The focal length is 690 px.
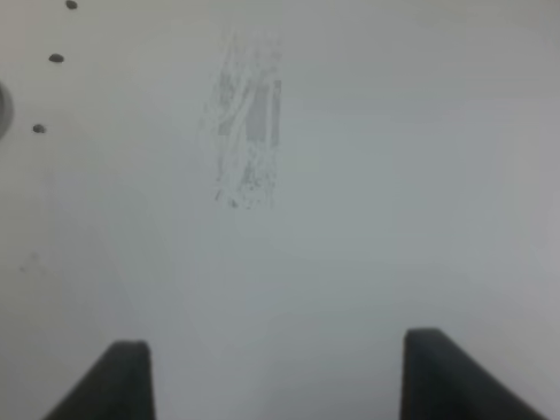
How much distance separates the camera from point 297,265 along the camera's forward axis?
0.39m

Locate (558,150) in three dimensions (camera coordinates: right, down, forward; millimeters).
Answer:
(180, -39, 463)

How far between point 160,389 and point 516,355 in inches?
7.23

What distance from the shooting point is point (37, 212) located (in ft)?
1.27

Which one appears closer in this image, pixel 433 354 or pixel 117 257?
pixel 433 354

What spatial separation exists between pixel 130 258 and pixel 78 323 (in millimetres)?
45

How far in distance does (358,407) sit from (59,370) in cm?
14.7

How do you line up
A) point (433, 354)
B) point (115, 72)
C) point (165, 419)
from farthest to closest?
point (115, 72) → point (165, 419) → point (433, 354)

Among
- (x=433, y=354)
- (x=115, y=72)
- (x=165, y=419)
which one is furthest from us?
(x=115, y=72)

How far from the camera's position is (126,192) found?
404mm

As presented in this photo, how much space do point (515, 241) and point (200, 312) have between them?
0.19 meters

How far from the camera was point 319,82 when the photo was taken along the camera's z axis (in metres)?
0.48

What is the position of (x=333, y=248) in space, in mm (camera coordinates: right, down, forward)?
(30, 22, 397)

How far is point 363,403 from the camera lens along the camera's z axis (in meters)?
0.34

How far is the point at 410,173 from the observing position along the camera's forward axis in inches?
17.21

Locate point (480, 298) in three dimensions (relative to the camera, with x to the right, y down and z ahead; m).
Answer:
(0.109, 0.048, 0.387)

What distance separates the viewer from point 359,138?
0.45 metres

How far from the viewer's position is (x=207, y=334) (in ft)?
1.17

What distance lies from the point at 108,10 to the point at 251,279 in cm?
24.8

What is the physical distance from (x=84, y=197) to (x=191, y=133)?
81mm

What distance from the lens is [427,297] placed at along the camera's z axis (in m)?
0.38

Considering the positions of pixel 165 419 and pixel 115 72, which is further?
pixel 115 72
